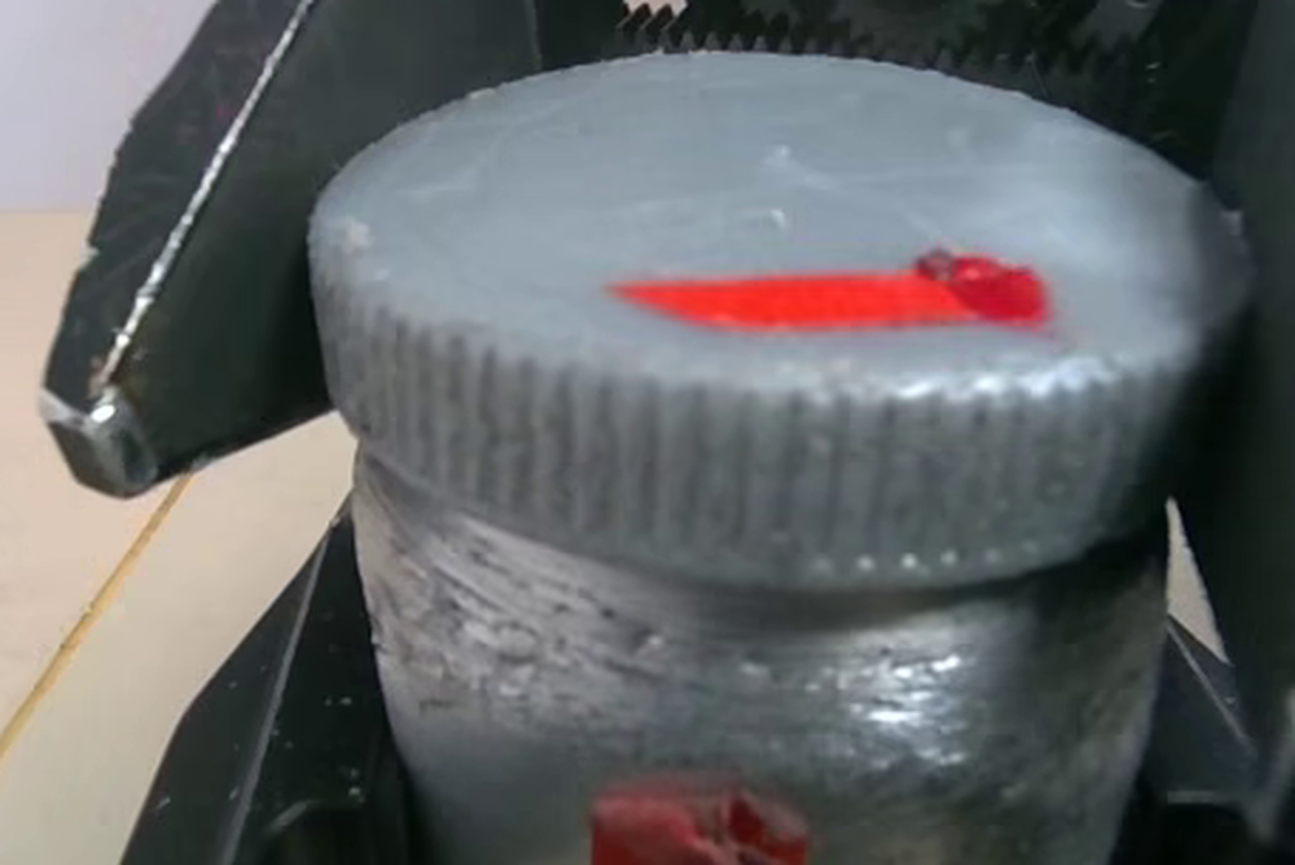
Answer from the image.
Before the grasp: does the round grey lid at (752,319) fit within a 8 cm grip aperture? Write 1 for yes and 0 for no.
1
Tell me the distance from the viewpoint to the round grey lid at (752,319). Use cm. Leave out the unit.
5.0
